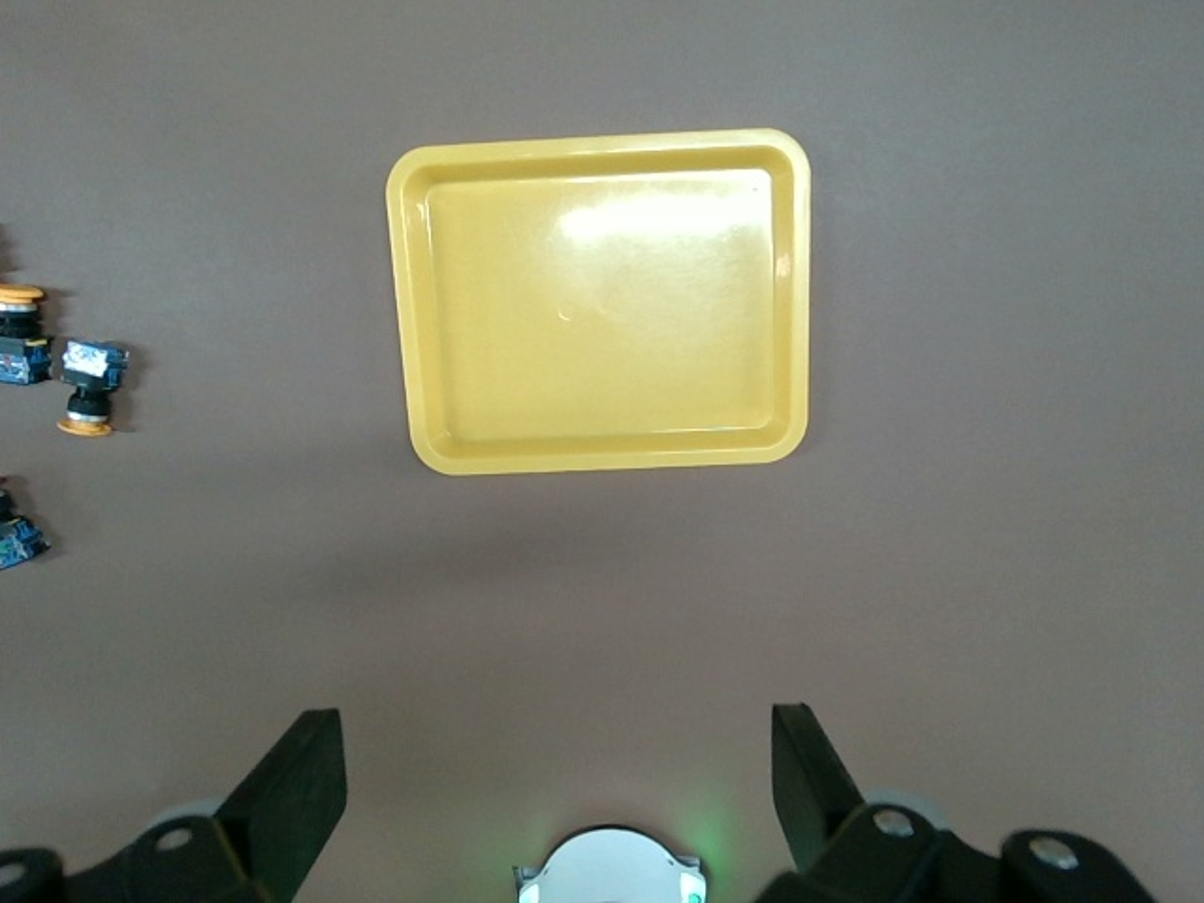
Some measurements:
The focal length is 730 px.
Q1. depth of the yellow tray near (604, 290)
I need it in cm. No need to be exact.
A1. 61

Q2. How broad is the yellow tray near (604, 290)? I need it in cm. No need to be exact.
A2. 33

